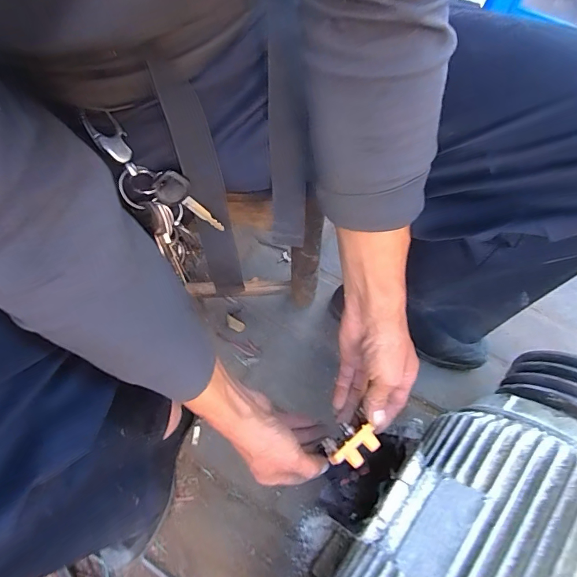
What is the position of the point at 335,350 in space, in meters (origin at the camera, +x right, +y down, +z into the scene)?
(0.081, 0.106, 0.696)

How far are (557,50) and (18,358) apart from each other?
1.263 ft

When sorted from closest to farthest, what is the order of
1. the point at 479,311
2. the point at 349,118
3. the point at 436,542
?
the point at 349,118, the point at 436,542, the point at 479,311

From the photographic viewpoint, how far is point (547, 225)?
0.913 feet

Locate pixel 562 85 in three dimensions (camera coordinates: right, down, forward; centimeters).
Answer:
(17.3, -12.8, 25.4)

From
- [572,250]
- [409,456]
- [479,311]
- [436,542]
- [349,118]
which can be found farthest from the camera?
[479,311]

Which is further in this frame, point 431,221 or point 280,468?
point 280,468

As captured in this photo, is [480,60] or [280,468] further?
[280,468]

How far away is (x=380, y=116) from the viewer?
0.872 feet

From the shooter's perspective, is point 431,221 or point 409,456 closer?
point 431,221

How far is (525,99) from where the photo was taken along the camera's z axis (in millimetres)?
268

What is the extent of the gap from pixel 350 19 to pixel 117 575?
0.678m

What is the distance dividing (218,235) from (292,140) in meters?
0.108

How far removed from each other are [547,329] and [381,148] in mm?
582

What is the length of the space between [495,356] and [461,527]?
37.7cm

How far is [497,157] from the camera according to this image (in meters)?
0.288

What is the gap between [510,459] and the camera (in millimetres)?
397

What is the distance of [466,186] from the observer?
0.309 m

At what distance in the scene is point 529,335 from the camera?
677 millimetres

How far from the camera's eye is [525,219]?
0.288 meters

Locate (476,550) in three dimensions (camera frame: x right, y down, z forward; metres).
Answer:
(0.165, 0.230, 0.354)

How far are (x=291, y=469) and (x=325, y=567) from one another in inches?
8.47

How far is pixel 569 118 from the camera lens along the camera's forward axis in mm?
251
